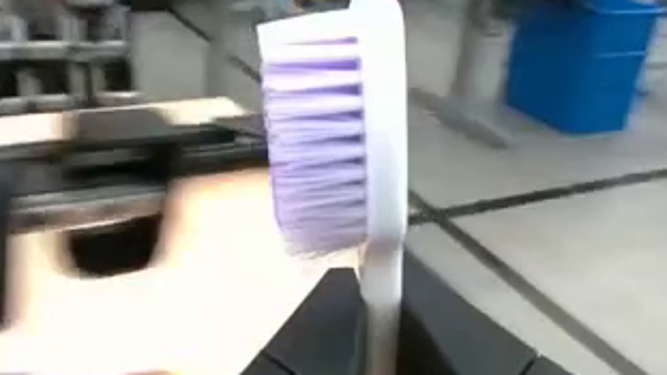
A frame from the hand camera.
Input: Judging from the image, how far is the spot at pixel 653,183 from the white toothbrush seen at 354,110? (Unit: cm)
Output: 306.9
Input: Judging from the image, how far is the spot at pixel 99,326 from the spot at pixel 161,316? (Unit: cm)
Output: 4.0
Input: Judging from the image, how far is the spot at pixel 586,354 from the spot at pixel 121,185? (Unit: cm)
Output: 182.3
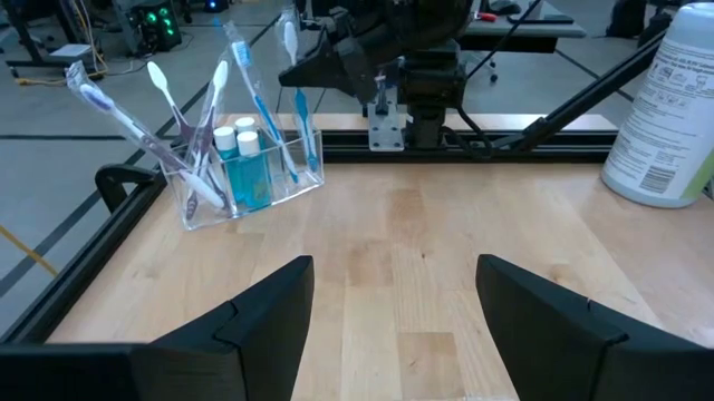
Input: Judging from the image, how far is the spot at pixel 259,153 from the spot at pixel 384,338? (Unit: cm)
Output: 23.9
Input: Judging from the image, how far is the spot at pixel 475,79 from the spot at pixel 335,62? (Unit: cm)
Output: 326.5
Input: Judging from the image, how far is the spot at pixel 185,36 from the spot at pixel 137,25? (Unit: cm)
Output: 87.0
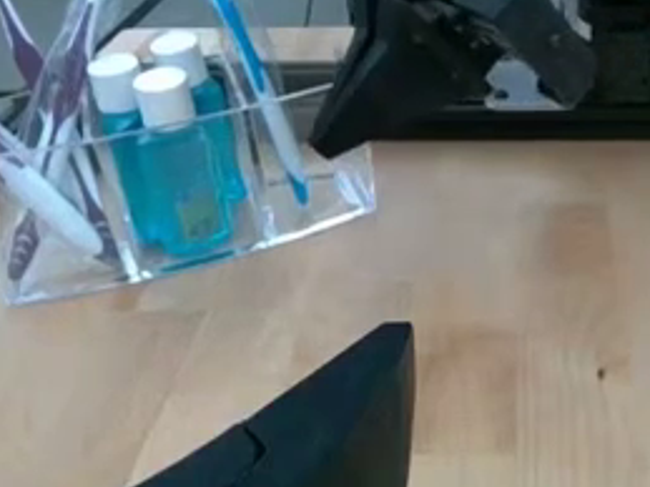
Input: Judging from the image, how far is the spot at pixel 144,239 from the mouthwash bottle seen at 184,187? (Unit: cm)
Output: 3.3
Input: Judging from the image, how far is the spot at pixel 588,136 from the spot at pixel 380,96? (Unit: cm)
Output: 16.7
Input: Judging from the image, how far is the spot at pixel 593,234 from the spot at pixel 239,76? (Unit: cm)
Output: 19.2
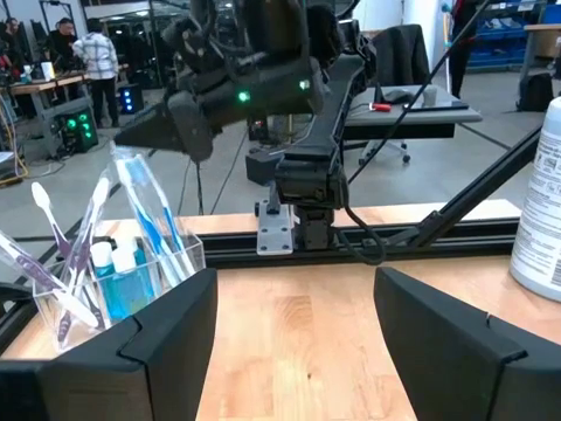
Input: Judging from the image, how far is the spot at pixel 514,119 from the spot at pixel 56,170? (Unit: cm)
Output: 496.2
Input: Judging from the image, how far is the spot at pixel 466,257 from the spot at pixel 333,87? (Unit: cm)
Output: 30.5
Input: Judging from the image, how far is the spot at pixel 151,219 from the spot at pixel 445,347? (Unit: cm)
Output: 40.6
